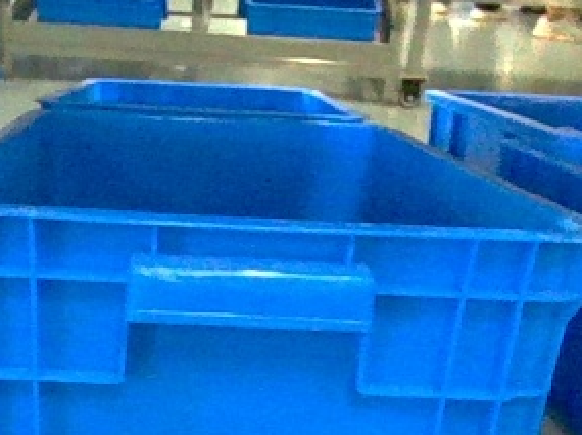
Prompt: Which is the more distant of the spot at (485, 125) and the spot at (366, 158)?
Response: Of the spot at (485, 125) and the spot at (366, 158), the one with the larger depth is the spot at (485, 125).

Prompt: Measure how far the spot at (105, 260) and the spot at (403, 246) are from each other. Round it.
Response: The spot at (105, 260) and the spot at (403, 246) sit about 13 cm from each other.

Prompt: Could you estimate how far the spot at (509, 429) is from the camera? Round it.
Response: The photo places the spot at (509, 429) at a depth of 40 cm.

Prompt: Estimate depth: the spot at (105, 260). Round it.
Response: The z-distance from the camera to the spot at (105, 260) is 35 cm.

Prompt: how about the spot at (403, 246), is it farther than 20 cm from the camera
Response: Yes.

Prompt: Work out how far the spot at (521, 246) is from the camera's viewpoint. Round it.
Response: The spot at (521, 246) sits 37 cm from the camera.

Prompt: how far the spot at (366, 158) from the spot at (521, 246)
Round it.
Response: The straight-line distance between the spot at (366, 158) and the spot at (521, 246) is 41 cm.

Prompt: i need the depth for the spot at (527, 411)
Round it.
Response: The spot at (527, 411) appears at a camera distance of 40 cm.

